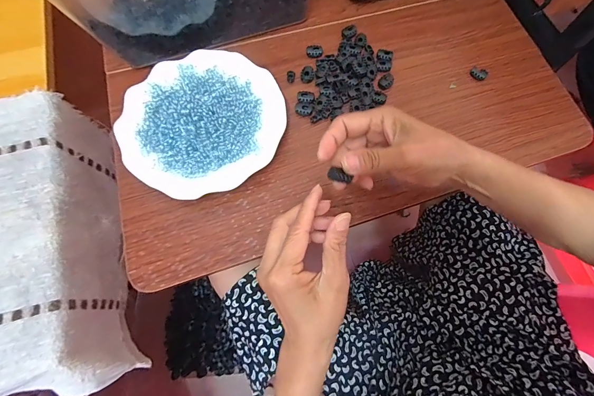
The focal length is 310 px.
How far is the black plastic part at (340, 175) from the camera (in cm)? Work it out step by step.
Opposite edges: (327, 172), (353, 177)
True size ≈ 2.2 cm
Apparent size = √((353 - 327)² + (177 - 172)²) = 26 px
Depth = focal length · true size / apparent size = 310 · 2.2 / 26 = 26.2 cm
